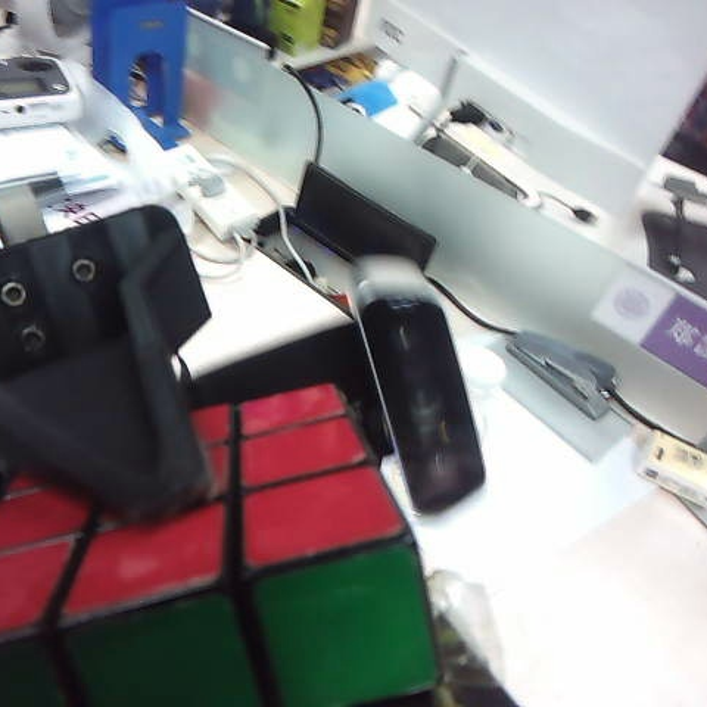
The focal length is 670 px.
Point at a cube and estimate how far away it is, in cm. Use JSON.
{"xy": [149, 626], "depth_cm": 7.1}
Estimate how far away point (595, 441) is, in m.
0.761
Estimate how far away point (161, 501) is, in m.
0.088
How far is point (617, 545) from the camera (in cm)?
67.2
